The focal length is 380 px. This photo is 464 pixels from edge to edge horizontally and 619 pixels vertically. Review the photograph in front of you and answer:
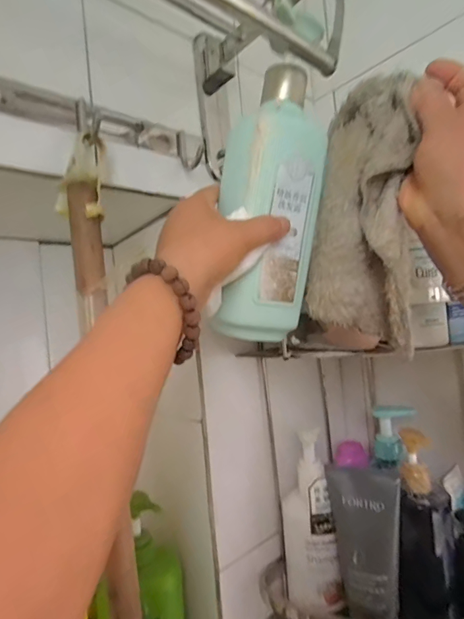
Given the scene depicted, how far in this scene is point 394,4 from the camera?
508 mm

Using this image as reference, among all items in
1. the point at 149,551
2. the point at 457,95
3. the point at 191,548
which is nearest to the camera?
the point at 457,95

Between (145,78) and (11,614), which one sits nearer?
(11,614)

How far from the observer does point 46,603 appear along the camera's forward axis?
125mm

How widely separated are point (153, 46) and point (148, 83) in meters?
0.039

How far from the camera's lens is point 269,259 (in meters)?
0.305

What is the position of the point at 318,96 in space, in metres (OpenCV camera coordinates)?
(0.134, -0.332, 0.586)

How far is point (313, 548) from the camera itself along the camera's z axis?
410 mm

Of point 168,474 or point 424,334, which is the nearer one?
point 424,334

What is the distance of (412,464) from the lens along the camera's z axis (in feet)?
1.299

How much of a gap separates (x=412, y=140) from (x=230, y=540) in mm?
468

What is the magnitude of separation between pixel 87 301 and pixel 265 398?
0.864ft

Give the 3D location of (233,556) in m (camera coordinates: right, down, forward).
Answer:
(0.002, 0.302, 0.461)

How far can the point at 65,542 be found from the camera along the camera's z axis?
0.454 feet

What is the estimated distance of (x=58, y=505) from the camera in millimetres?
143

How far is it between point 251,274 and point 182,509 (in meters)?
0.324

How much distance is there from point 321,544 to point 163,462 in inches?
7.97

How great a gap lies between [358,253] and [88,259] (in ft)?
0.713

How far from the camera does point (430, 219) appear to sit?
25.5 cm

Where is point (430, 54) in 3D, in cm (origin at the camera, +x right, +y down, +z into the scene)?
(25.0, -32.0, 47.3)

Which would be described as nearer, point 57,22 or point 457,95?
point 457,95

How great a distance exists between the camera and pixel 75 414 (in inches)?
6.56

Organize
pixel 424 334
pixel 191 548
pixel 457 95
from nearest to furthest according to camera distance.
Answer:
pixel 457 95
pixel 424 334
pixel 191 548
